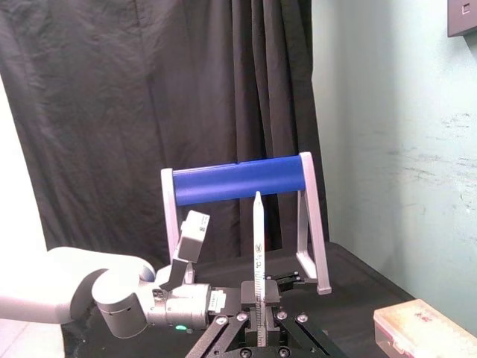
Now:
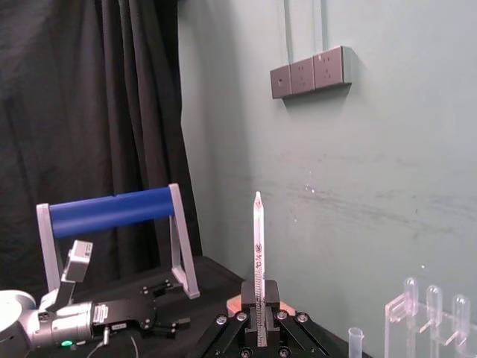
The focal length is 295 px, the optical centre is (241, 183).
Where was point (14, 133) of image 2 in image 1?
[154, 106]
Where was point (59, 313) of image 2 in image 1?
[173, 293]
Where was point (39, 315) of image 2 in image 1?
[154, 291]
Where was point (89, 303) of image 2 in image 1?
[206, 286]
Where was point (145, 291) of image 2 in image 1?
[269, 281]
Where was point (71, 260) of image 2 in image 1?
[182, 235]
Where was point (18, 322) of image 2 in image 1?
[134, 294]
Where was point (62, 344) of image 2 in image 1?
[176, 327]
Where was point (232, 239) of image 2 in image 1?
[365, 225]
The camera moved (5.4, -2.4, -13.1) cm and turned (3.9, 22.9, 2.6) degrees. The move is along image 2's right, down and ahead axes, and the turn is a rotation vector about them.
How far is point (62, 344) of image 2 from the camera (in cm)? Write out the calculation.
Same point in image 1: (176, 327)
Lens distortion: small
With the camera's turn undone = (176, 327) rotated by (-3.9, -22.9, -2.6) degrees = (35, 391)
Shift in y = 391 - 344 = 47 px
Pixels from centre = 391 - 183 = 208 px
Depth = (focal length · move down - pixels from centre · move ahead) / shift = (295 · (-2.4) - 208 · (-13.1)) / 47 = (-708 - (-2724.8)) / 47 = 2016.8 / 47 = 42.9 cm
